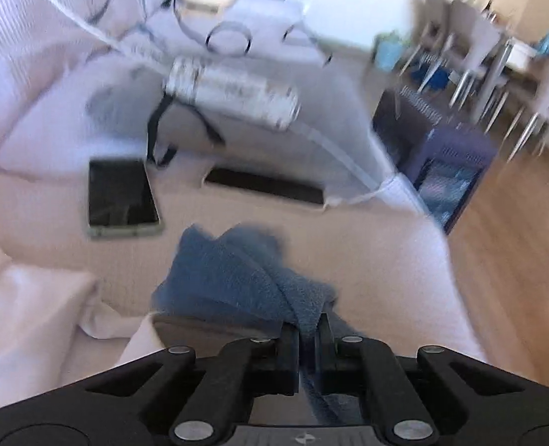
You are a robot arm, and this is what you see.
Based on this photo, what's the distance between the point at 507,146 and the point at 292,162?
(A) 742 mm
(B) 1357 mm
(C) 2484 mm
C
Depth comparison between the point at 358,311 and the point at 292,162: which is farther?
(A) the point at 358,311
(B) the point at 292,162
B
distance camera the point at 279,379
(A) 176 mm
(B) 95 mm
B
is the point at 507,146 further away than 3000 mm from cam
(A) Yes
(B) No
B
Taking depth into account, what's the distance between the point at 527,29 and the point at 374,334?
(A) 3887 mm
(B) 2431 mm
A
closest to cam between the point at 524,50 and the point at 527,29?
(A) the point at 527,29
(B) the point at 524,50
B
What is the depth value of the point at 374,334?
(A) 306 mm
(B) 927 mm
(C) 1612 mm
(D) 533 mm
A
